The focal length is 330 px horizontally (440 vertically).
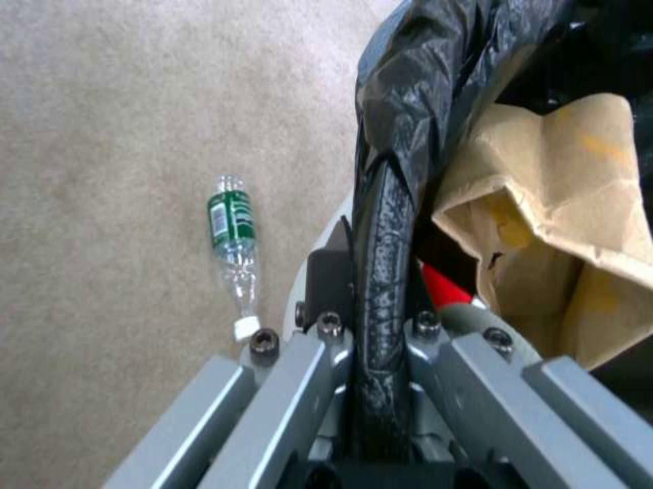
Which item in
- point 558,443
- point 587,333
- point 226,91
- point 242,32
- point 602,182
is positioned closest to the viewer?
point 558,443

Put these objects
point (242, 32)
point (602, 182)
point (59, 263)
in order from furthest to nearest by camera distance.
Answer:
1. point (242, 32)
2. point (59, 263)
3. point (602, 182)

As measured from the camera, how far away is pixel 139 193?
0.457 meters

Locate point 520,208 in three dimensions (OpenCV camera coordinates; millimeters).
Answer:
(69, -10, 116)

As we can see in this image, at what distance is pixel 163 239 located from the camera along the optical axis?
451 millimetres

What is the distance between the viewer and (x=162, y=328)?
415 millimetres

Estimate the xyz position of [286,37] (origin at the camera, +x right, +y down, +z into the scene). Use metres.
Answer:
(-0.085, -0.338, 0.714)

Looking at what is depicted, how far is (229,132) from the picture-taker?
562 millimetres

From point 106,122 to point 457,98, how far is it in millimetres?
516

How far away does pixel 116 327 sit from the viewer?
1.284 ft

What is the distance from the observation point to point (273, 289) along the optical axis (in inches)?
19.91

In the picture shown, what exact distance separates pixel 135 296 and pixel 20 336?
0.363 ft

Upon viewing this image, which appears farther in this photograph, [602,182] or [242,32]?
[242,32]

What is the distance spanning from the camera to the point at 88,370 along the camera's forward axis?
365 mm

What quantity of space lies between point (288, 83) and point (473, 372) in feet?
2.167

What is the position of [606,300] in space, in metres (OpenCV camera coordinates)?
(0.114, 0.017, 0.132)

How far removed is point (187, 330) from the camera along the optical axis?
0.428 metres

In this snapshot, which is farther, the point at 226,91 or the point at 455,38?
the point at 226,91

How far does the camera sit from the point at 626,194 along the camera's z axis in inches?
4.62

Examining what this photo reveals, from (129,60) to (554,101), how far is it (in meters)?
0.576

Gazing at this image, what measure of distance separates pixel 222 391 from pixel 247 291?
378 millimetres

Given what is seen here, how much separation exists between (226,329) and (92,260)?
0.175 metres
